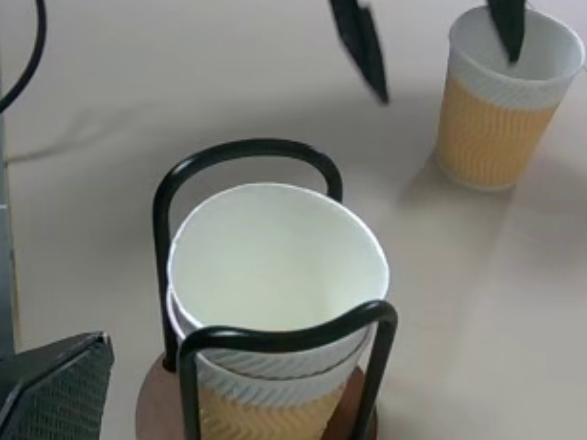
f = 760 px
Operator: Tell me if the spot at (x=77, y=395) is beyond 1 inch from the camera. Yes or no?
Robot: yes
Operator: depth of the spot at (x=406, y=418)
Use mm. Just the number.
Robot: 339
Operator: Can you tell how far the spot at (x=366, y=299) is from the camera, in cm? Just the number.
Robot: 25.6
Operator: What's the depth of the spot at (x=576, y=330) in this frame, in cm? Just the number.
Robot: 38.5
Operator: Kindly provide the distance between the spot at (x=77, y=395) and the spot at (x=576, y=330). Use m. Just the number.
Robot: 0.344
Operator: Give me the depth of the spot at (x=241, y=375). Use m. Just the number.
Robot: 0.242
